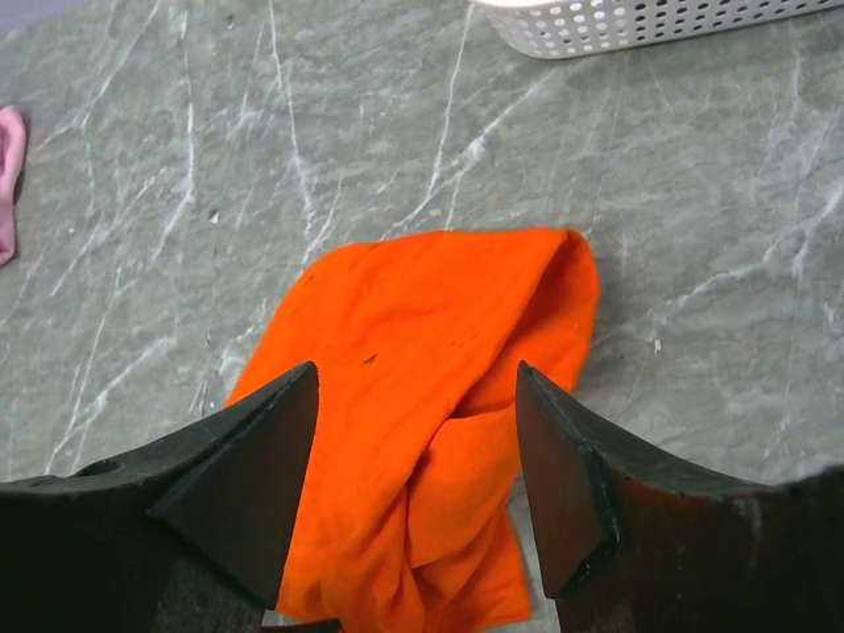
Input: which way to nudge the arm for the basket at pixel (x=575, y=27), left or right
A) right B) left
Output: A
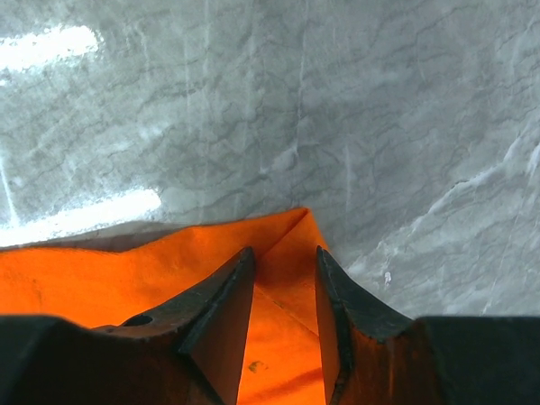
Input: which way to nudge the arm for the orange cloth at pixel (x=93, y=288), left or right
A) left B) right
Output: A
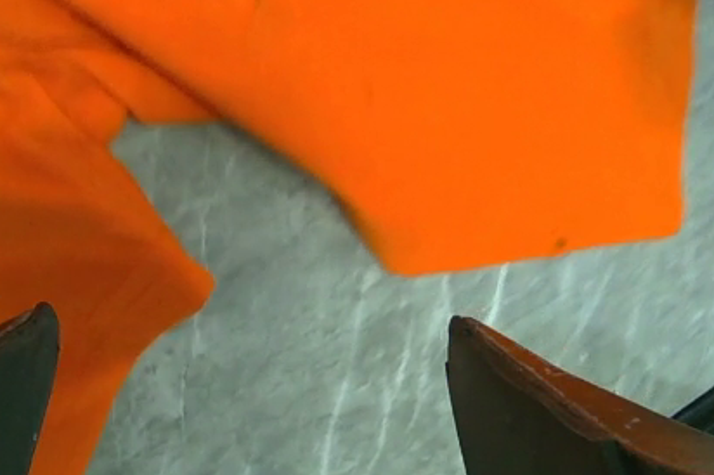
Input: which way to nudge the arm for the orange t-shirt at pixel (x=446, y=16), left or right
A) right B) left
Output: A
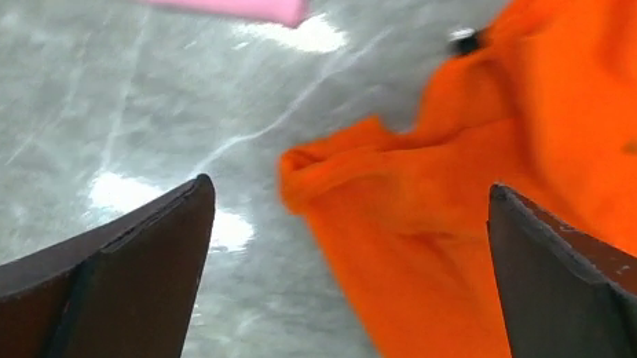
Input: which way to nudge the arm for the orange cloth at pixel (x=612, y=95), left or right
A) right B) left
Output: A
